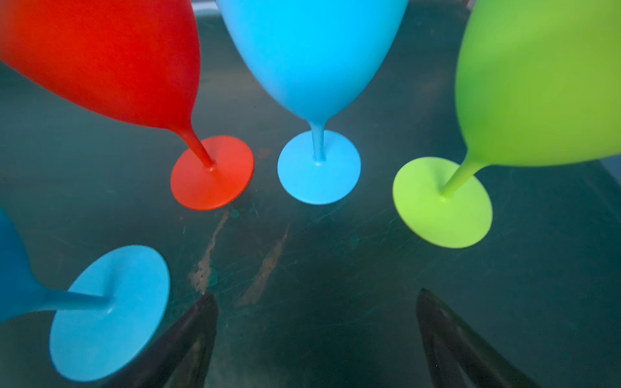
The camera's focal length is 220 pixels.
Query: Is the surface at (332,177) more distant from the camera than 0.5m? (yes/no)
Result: No.
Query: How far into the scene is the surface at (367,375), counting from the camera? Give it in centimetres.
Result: 12.8cm from the camera.
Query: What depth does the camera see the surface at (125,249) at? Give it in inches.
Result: Around 6.6in.
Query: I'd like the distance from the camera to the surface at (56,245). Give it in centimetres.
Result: Maybe 17.3cm.
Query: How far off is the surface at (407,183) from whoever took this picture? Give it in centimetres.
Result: Around 18.7cm.
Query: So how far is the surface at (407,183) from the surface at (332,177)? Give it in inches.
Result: Approximately 2.5in.
